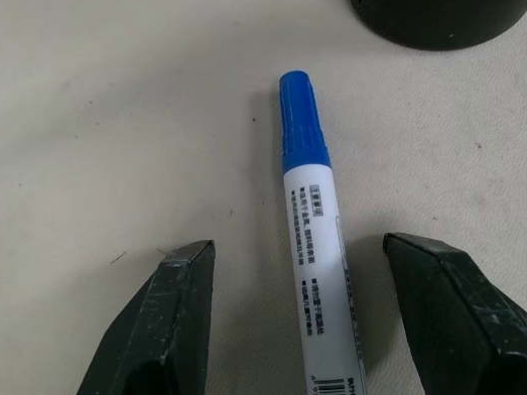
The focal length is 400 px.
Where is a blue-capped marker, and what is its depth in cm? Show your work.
Location: (316, 255)
Edges: (292, 261), (344, 256)
Size in pixels = sqrt((344 - 292)**2 + (261 - 256)**2) = 52 px
True size ~ 1.3 cm
Depth = focal length * true size / size in pixels = 400 * 1.3 / 52 = 10.0 cm
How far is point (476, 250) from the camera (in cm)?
10.7
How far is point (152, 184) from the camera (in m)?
0.129
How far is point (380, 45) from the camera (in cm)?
13.5
